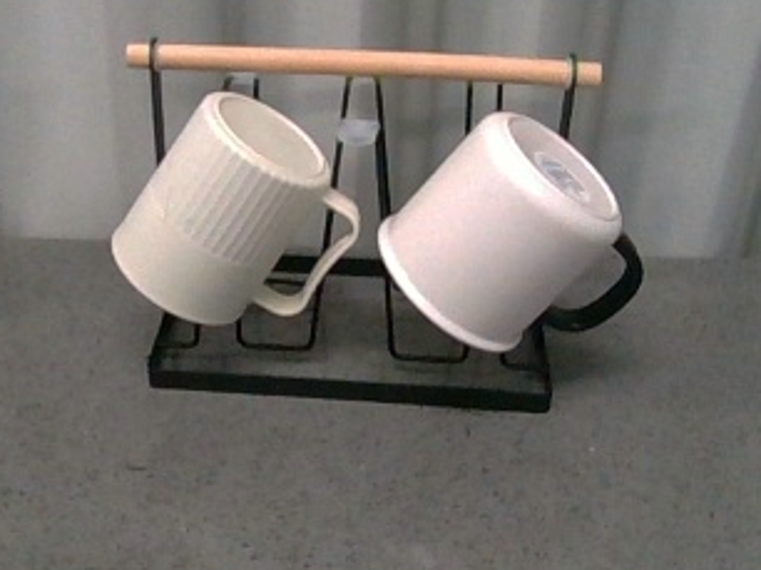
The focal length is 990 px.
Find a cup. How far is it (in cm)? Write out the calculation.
Position in the image: (200, 242)
Edge pixels: (180, 317), (303, 133)
Size in the image = √((303 - 180)² + (317 - 133)²) = 221 px
Physical size ≈ 11.3 cm
Depth = focal length × physical size / size in the image = 990 × 11.3 / 221 = 50.6 cm
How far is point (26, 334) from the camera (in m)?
0.605
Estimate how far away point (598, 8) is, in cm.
64.1
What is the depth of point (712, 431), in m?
0.530
